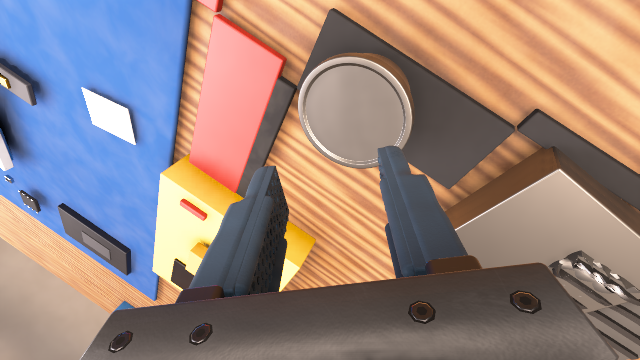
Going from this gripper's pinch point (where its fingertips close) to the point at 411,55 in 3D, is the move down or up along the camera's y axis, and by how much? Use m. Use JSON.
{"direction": "up", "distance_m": 0.104}

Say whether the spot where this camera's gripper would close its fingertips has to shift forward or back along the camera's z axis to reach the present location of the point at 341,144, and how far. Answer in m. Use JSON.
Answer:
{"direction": "forward", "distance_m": 0.112}

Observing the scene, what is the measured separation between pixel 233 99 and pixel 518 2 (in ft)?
0.872

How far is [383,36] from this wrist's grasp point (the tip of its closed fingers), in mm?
167

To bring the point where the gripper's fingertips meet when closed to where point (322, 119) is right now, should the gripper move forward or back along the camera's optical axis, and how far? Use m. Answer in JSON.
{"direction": "forward", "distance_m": 0.106}

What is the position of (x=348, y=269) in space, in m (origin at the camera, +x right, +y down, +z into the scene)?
(0.041, 0.129, 0.453)

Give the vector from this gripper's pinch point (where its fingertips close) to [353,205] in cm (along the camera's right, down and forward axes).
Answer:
(3.5, 3.0, 22.6)

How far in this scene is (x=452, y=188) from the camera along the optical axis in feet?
1.027

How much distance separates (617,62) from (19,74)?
2.387 ft

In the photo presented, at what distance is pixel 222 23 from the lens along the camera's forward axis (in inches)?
11.67

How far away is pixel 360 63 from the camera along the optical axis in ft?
0.720

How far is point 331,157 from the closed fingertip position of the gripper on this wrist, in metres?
0.124

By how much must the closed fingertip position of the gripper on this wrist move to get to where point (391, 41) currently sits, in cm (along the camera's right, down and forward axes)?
(5.4, -11.5, 10.6)

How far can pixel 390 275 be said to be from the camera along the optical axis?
423 millimetres

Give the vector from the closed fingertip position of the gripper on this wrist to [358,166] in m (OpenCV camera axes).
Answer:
(0.028, -0.012, 0.116)

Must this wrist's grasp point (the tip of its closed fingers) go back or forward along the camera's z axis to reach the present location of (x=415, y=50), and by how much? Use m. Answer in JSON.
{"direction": "forward", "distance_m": 0.103}

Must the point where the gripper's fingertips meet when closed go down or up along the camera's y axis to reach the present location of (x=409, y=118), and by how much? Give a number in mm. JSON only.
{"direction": "up", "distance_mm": 45}

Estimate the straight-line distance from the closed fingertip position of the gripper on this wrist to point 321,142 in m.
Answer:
0.124

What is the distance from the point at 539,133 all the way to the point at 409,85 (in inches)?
4.21

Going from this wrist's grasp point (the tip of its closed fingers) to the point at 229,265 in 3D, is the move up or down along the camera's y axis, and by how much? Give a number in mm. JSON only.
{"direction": "down", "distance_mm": 25}
